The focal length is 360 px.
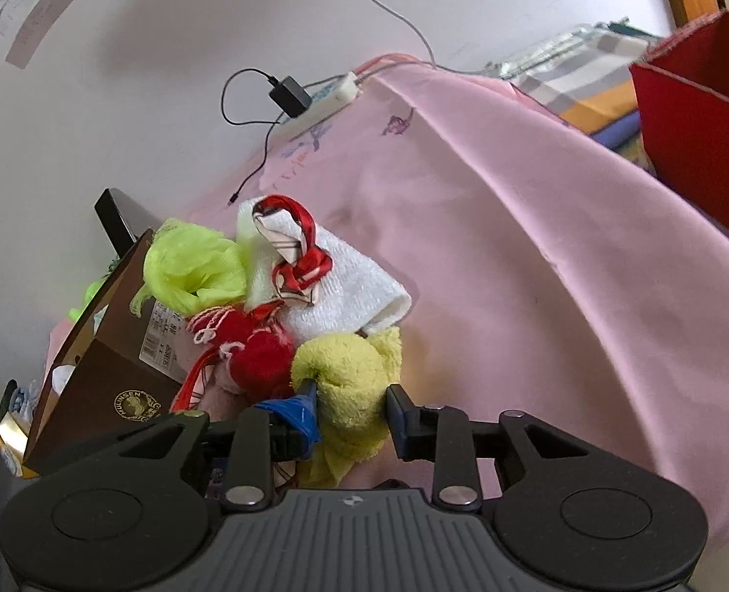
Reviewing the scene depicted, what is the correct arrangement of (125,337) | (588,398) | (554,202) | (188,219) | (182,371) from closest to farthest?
(588,398)
(554,202)
(125,337)
(182,371)
(188,219)

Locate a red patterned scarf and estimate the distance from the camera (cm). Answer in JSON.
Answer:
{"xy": [301, 260], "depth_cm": 21.3}

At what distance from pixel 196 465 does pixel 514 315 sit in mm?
145

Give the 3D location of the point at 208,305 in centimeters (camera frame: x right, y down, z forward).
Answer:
(-10.0, 0.6, 21.9)

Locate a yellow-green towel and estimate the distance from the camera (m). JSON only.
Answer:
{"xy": [350, 388], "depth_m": 0.131}

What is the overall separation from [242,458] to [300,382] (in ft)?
0.24

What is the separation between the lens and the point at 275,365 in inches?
6.72

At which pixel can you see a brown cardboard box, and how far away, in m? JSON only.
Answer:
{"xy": [107, 354], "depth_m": 0.223}

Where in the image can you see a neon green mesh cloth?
(189, 271)

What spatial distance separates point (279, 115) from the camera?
24.99 inches

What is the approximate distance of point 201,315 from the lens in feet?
0.69

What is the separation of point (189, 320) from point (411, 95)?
359 mm

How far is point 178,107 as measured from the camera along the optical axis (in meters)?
0.57

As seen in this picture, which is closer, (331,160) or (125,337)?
(125,337)

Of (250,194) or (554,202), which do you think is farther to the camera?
(250,194)

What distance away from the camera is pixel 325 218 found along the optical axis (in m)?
0.33

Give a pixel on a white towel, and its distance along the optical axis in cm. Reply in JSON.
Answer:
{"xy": [350, 285], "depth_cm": 21.4}

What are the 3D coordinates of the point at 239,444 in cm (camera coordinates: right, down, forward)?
(-2.8, 3.3, 7.3)

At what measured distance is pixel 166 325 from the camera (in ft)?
0.97

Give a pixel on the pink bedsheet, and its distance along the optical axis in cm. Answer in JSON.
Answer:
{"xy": [502, 256], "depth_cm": 18.4}

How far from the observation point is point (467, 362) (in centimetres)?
16.1

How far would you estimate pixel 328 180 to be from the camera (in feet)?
1.25

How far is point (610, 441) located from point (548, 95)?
46.8cm
